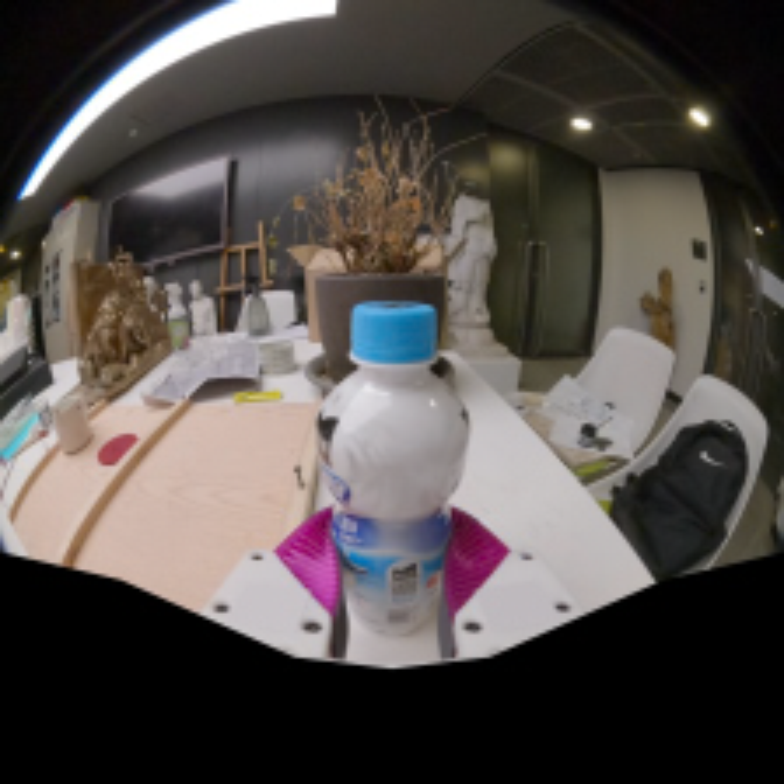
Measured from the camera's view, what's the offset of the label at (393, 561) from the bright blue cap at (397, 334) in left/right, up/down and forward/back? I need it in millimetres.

left 1 millimetre, down 81 millimetres and forward 15 millimetres

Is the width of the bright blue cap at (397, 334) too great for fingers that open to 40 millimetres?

no

